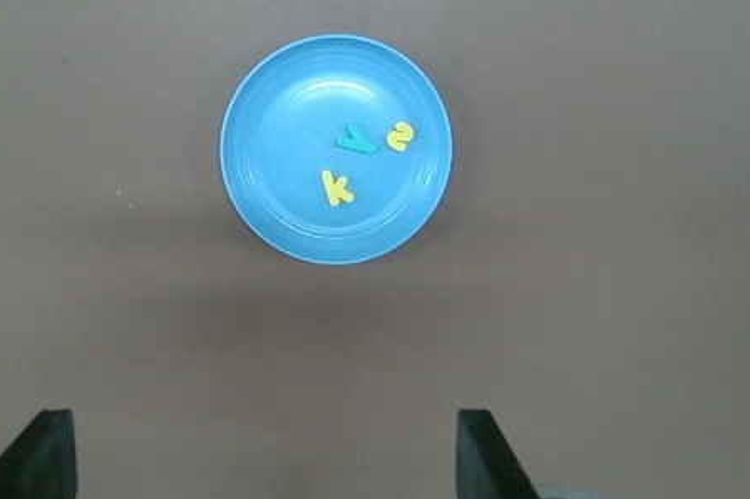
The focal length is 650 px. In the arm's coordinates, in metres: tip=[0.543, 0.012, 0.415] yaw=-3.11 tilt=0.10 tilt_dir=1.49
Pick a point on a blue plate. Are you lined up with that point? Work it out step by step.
Blue plate: pixel (333, 129)
Going straight down, the gripper lands at: (301, 162)
Error right in the picture ~ 0.029 m
Error up in the picture ~ 0.028 m
Picture right, in the arm's axes = (cos(yaw), sin(yaw)) = (cos(-3.11), sin(-3.11)) = (-1.000, -0.032)
Picture up, in the arm's axes = (-sin(yaw), cos(yaw)) = (0.032, -1.000)
Move = error right * picture right + error up * picture up = 0.029 * (-1.000, -0.032) + 0.028 * (0.032, -1.000) = (-0.028, -0.029) m
Target = tip + move = (0.543, 0.012) + (-0.028, -0.029) = (0.515, -0.017) m
Distance to move = sqrt((-0.028)**2 + (-0.029)**2) = 0.040 m
Lined up (within 0.02 m)? 0.040 >= 0.02, so no
